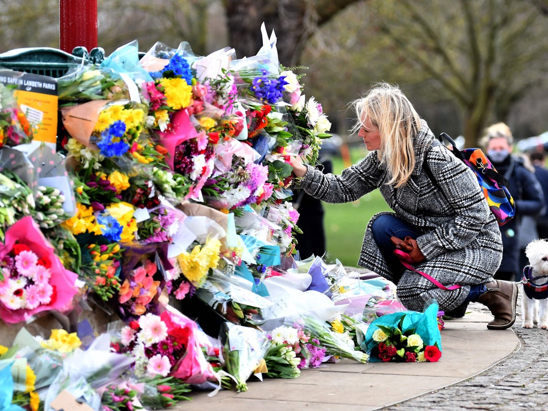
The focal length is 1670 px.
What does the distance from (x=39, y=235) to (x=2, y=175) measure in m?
0.32

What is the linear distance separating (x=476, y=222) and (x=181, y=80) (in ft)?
11.0

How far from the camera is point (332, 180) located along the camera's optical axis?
453 inches

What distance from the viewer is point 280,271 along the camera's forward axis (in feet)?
34.3

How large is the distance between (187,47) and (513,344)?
3.05m

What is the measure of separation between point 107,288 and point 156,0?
36.6 metres

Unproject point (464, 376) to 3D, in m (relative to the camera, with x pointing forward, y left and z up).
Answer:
(8.65, -0.99, -0.89)

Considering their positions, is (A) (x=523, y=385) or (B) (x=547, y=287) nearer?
(A) (x=523, y=385)

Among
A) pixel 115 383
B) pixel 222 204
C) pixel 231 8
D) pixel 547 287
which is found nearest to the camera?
pixel 115 383

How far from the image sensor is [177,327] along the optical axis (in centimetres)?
813

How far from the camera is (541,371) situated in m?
8.96

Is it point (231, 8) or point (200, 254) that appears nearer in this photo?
point (200, 254)

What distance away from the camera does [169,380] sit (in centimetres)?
784

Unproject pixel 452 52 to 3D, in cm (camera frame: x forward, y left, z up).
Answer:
(4782, -512, 440)

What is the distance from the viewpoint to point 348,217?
46.8 metres

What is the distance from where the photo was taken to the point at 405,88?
58325 mm

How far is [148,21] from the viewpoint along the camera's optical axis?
41.6 m

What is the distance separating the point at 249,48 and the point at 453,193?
10.9m

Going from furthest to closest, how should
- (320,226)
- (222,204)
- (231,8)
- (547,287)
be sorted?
(231,8) > (320,226) > (547,287) > (222,204)

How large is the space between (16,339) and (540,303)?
5.67 meters

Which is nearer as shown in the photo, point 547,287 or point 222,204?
point 222,204

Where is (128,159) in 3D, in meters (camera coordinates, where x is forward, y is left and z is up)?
(7.76, 0.68, 0.22)

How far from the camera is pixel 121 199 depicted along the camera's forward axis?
25.8 ft
